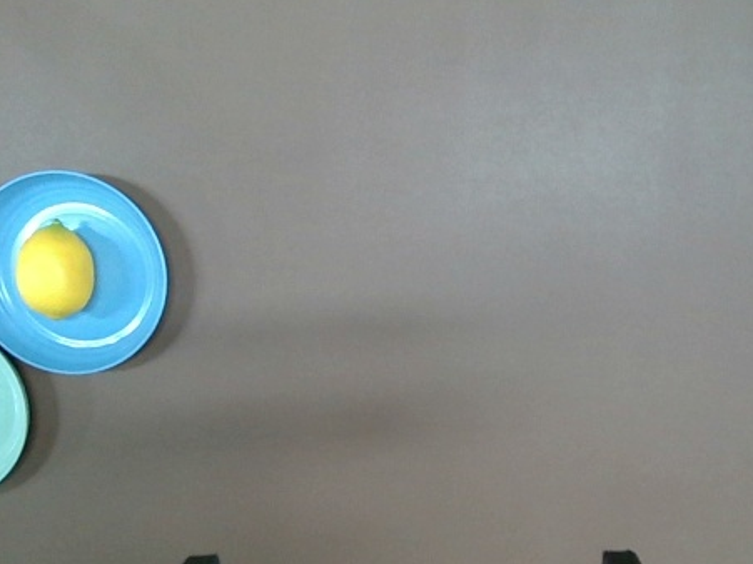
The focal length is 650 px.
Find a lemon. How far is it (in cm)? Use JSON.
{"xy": [54, 272], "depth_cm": 58.8}
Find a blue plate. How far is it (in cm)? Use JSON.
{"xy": [102, 336], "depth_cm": 65.3}
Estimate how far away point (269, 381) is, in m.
0.666
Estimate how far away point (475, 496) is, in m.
0.681
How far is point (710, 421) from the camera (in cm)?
66.3
